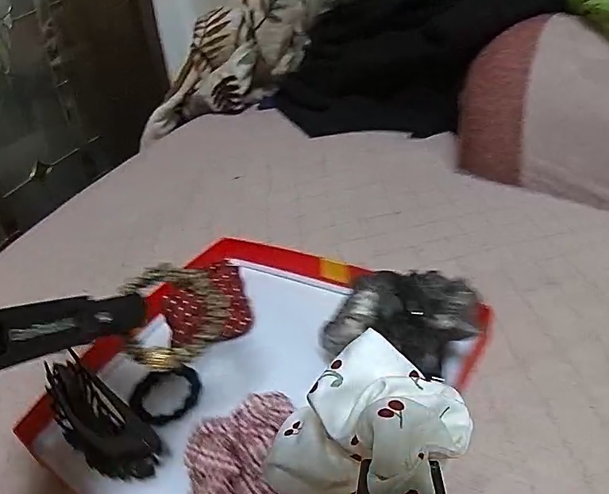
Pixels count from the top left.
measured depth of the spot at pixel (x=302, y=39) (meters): 0.805
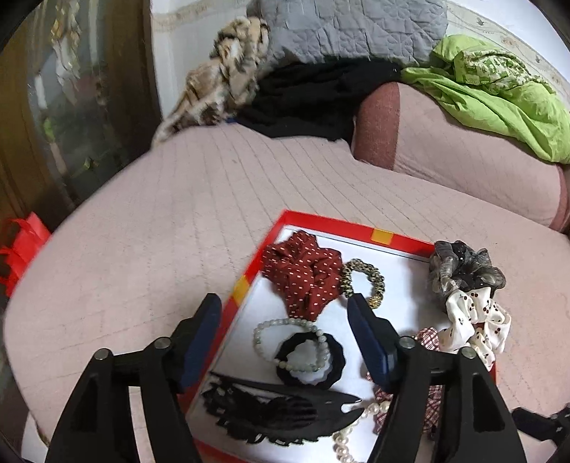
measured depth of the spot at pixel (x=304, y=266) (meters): 0.213
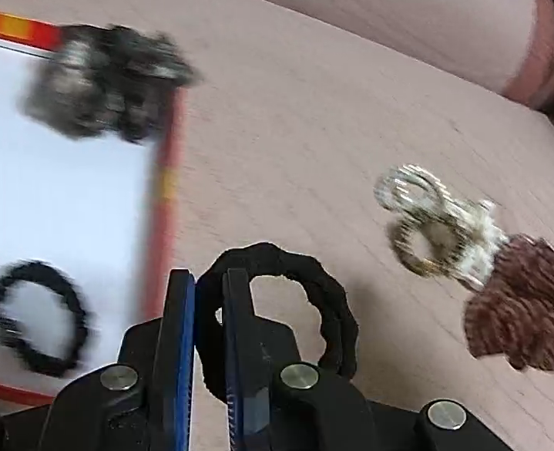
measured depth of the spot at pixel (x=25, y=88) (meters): 0.290
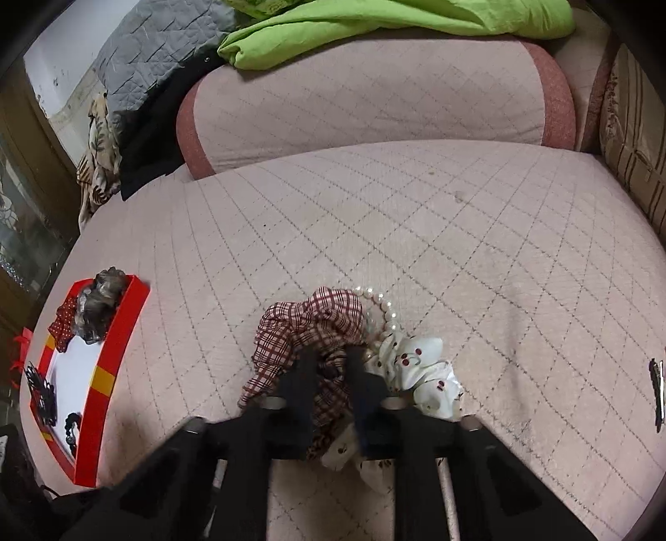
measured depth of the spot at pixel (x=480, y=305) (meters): 0.159
